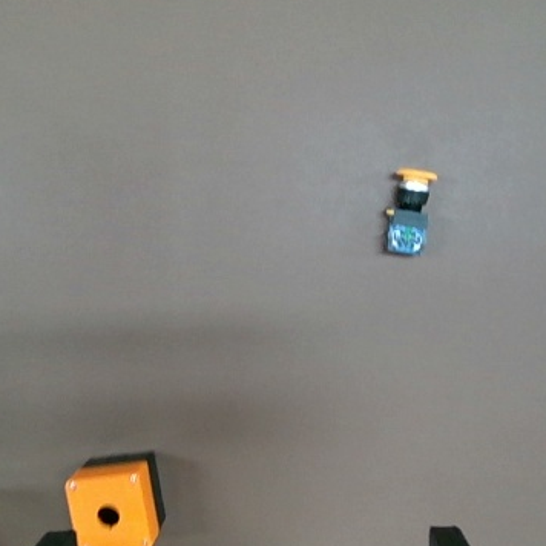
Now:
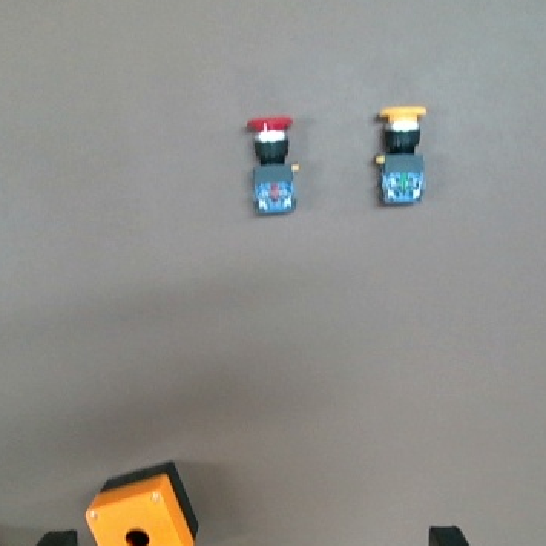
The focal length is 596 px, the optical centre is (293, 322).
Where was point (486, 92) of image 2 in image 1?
[492, 171]
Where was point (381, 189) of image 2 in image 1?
[386, 238]
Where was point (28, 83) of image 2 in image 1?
[93, 90]
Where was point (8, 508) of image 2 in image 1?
out of view
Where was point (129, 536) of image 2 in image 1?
[102, 511]
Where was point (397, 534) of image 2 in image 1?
out of view
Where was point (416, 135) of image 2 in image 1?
[425, 196]
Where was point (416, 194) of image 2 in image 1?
[416, 247]
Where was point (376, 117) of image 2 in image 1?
[393, 174]
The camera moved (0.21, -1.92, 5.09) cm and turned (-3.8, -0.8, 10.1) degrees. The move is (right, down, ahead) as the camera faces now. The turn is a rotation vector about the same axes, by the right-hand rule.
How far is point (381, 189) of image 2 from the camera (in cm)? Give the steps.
In image 1: (386, 238)
Lens distortion: small
With the camera's turn undone = (386, 238) rotated by (3.8, 0.8, -10.1) degrees = (376, 181)
Disparity in y = 181 - 189 = -8 px, too small to triangulate
Depth ≈ 51.8 cm
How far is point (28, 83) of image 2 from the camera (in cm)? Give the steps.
In image 1: (93, 90)
Lens distortion: small
With the camera's turn undone = (93, 90) rotated by (3.8, 0.8, -10.1) degrees = (55, 84)
Disparity in x = 55 - 28 = 27 px
Pixels from centre = 55 - 293 = -238 px
Depth = (focal length · move right - pixels from centre · move ahead) / disparity = (596 · 0.21 - (-238) · 5.09) / 27 = (125.16 - (-1211.42)) / 27 = 1336.58 / 27 = 49.5 cm
